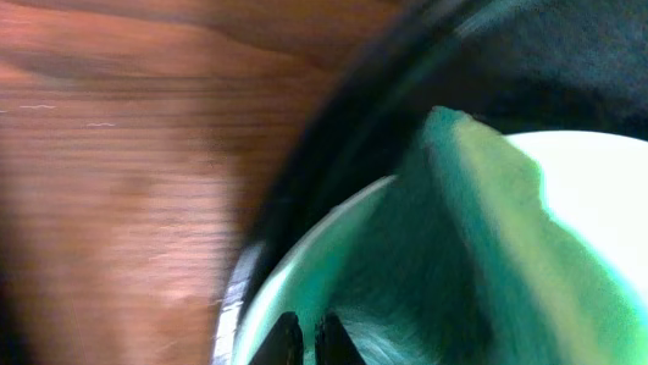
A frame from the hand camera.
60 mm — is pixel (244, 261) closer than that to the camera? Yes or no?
no
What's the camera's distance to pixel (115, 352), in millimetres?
approx. 141 mm
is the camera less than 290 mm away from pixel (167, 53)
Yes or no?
yes
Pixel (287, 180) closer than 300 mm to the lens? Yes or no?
yes
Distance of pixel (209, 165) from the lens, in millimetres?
approx. 128 mm
